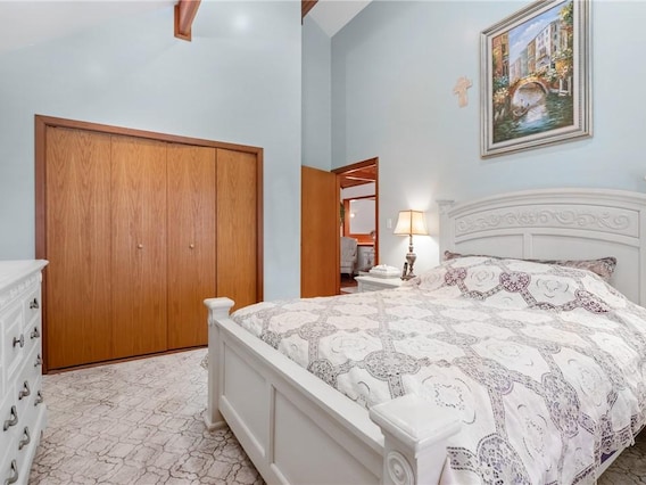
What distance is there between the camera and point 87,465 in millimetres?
1651

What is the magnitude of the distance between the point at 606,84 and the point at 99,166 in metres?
3.56

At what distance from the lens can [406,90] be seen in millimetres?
3557

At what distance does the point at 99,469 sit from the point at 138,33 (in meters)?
3.09

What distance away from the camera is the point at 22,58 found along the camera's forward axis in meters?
2.57

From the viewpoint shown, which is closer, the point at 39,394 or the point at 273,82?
the point at 39,394

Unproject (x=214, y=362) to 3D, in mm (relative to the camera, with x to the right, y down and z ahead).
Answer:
(-580, 642, 1930)

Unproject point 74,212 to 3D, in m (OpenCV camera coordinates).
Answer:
(-1.87, -0.23, 2.74)

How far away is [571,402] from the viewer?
3.35ft

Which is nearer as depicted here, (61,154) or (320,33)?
(61,154)

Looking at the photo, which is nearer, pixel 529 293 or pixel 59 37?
pixel 529 293

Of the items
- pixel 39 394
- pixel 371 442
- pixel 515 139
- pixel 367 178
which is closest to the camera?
pixel 371 442

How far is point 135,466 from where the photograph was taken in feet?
5.37

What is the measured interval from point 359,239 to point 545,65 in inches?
291

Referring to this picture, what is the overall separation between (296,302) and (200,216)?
5.73 feet

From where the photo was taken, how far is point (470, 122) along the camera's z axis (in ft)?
9.69

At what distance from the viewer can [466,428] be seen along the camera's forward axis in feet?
2.64

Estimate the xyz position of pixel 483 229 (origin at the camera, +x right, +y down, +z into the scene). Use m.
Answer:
(1.23, -0.10, 2.73)

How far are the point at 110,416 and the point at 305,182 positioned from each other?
2.90 meters

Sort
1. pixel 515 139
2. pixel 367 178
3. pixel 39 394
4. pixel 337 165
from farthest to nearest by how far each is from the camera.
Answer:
pixel 367 178 → pixel 337 165 → pixel 515 139 → pixel 39 394

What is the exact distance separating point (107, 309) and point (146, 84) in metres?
1.86

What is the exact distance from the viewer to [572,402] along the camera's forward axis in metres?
1.02

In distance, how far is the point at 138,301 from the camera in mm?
2999
